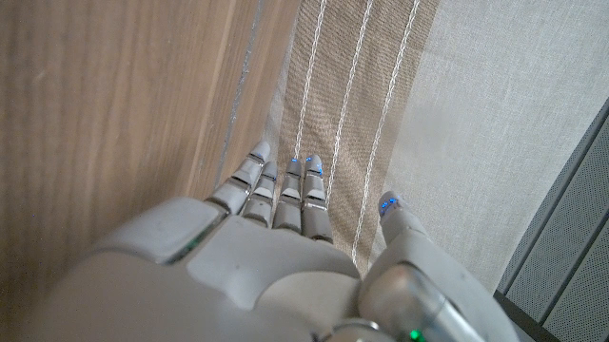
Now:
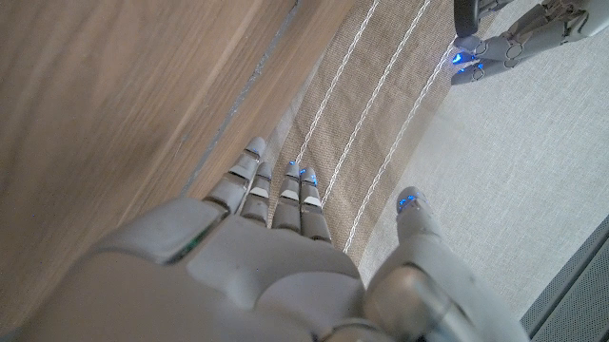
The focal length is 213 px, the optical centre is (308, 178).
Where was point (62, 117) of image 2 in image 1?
[115, 194]
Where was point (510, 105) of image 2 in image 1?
[497, 17]
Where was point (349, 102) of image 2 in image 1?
[334, 64]
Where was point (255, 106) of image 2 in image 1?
[249, 104]
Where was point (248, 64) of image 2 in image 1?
[236, 68]
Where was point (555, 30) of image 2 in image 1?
out of view
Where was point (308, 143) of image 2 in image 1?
[304, 119]
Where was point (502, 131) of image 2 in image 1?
[493, 47]
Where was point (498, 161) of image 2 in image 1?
[492, 80]
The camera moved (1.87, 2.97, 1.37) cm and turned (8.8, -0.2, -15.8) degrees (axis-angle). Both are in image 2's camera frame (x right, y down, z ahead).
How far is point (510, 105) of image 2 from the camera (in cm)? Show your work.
In image 1: (497, 17)
Lens distortion: small, but non-square pixels can throw off triangulation
Depth: about 52.4 cm
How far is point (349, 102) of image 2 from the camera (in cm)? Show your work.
In image 1: (334, 64)
Lens distortion: small, but non-square pixels can throw off triangulation
Depth: about 53.8 cm
